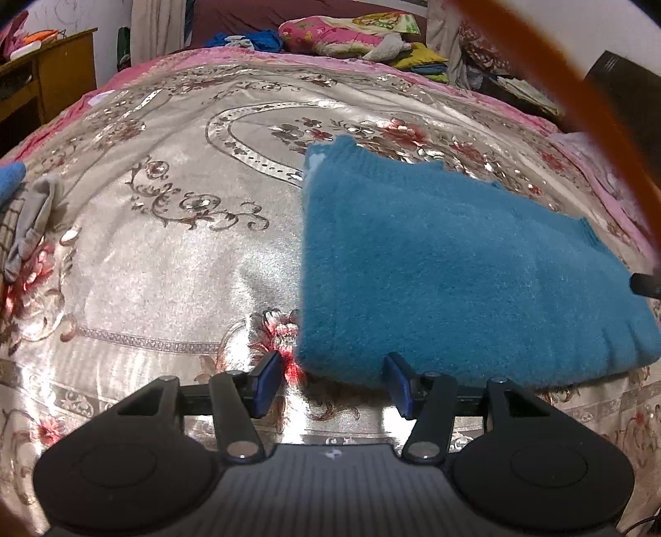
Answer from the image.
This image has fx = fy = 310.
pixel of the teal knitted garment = (455, 269)
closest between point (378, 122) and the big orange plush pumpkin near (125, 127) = can't see any big orange plush pumpkin
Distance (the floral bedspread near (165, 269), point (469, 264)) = 22.7 centimetres
